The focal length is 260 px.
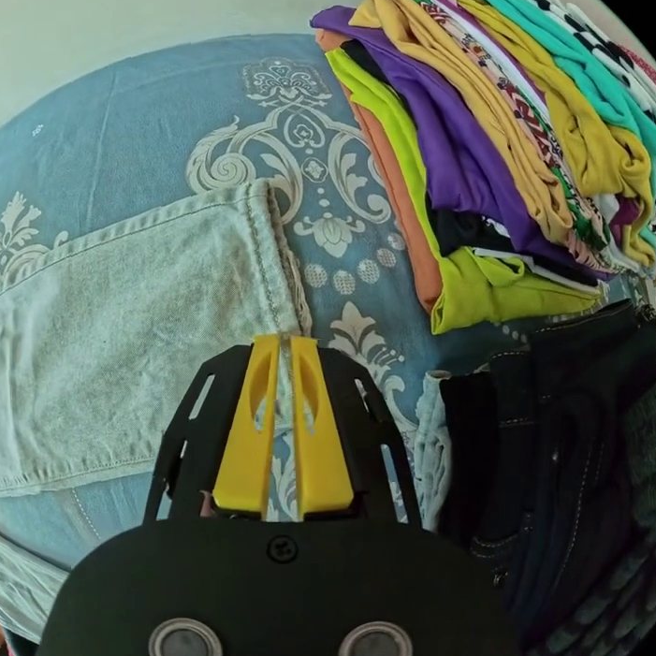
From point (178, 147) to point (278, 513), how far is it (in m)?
0.36

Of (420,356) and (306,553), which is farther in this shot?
(420,356)

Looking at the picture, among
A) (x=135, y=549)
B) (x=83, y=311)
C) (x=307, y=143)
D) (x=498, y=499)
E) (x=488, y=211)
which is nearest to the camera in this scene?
(x=135, y=549)

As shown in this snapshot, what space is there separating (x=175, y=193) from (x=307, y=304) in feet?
0.54

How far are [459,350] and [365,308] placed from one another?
0.10 m

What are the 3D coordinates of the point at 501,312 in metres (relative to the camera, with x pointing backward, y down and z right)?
(-0.201, -0.016, 0.148)

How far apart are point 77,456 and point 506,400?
0.32m

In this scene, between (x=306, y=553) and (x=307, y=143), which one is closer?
(x=306, y=553)

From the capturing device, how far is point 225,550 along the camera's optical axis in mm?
38

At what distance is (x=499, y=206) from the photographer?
0.13 meters

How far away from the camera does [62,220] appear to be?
0.570ft

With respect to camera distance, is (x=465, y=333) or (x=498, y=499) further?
(x=465, y=333)

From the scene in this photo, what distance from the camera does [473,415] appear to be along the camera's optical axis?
147mm

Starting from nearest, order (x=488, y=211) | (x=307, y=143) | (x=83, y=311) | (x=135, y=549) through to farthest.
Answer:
(x=135, y=549) < (x=488, y=211) < (x=83, y=311) < (x=307, y=143)

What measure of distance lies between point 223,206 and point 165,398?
0.17 m

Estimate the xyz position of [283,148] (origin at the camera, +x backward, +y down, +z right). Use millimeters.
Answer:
(-230, -181, -38)

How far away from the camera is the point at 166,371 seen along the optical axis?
6.88 inches

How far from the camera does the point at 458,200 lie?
5.09 inches

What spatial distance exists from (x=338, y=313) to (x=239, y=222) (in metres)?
0.11

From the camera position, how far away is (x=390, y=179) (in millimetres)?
219

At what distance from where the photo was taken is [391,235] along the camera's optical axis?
23.5 cm

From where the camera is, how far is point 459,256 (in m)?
0.18

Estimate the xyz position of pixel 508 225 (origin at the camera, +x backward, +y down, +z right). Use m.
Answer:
(-0.132, -0.060, 0.108)
